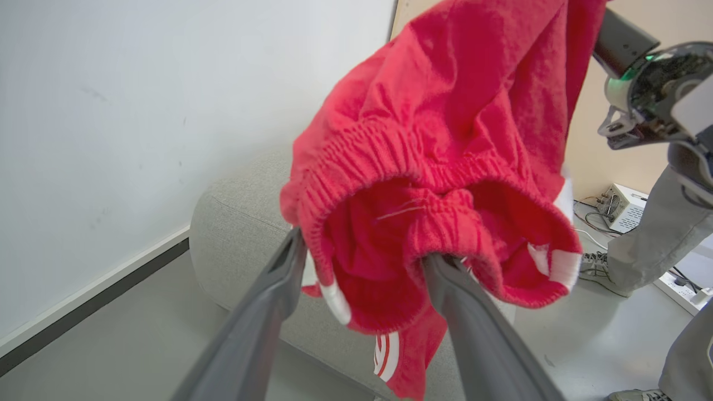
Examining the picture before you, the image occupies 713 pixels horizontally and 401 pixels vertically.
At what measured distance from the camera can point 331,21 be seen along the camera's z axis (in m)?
0.932

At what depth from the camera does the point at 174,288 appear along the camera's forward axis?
0.671m

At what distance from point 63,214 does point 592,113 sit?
1.776 metres

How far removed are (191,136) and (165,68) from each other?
157 millimetres

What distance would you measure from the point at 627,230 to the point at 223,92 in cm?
169.5

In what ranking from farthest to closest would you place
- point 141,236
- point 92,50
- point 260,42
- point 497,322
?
point 260,42
point 141,236
point 92,50
point 497,322

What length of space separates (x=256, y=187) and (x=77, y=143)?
0.316m

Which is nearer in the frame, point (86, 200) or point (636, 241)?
point (86, 200)

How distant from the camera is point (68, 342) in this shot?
518 mm

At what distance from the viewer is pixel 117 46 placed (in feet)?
1.447

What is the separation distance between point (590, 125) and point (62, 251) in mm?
1853

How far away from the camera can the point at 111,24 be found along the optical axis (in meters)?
0.421

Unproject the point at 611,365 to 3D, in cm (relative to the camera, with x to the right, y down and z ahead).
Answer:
(67.1, 40.2, 67.0)

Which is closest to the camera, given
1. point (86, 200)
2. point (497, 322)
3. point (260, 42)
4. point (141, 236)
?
point (497, 322)

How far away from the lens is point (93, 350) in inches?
20.38

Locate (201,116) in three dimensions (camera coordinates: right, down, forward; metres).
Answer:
(-0.378, -0.237, 0.649)

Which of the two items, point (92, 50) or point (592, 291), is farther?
point (592, 291)

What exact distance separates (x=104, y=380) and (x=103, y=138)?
454 mm

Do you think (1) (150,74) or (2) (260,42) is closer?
(1) (150,74)

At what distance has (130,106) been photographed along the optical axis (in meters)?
0.496

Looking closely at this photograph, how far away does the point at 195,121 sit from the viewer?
637 millimetres

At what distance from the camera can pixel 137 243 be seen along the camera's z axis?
0.611 metres

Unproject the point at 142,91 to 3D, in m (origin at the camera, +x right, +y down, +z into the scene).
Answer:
(-0.416, -0.238, 0.507)
